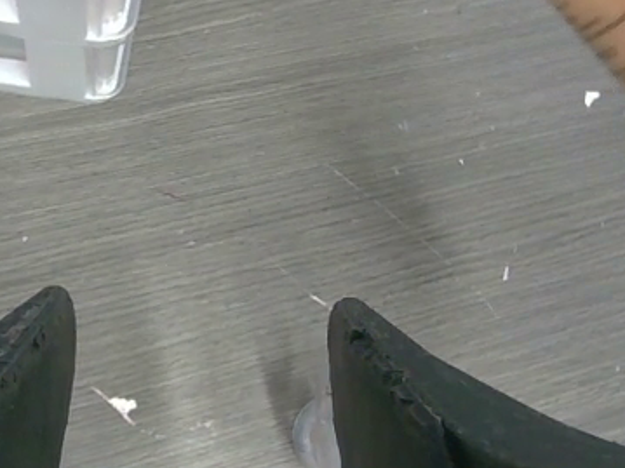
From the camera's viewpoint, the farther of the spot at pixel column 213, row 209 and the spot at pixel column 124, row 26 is the spot at pixel column 213, row 209.
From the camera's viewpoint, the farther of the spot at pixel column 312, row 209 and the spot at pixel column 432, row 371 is the spot at pixel column 312, row 209.
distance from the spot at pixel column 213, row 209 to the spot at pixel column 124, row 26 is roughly 0.10 metres
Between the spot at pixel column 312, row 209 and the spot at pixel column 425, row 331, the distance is 0.08 metres.
